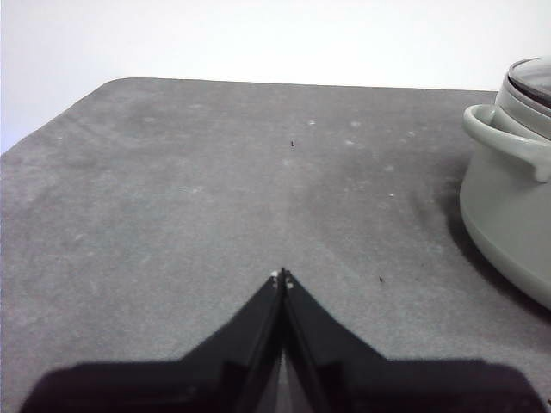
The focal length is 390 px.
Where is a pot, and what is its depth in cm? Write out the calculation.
Pixel: (508, 198)
Opposite edges: (504, 75), (504, 277)
Span in the image = 277 - 75 = 202 px
Physical span ≈ 15.0 cm
Depth = focal length * physical span / span in the image = 390 * 15.0 / 202 = 29.0 cm
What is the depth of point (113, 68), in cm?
73.0
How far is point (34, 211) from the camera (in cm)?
36.5
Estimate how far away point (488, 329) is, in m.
0.27
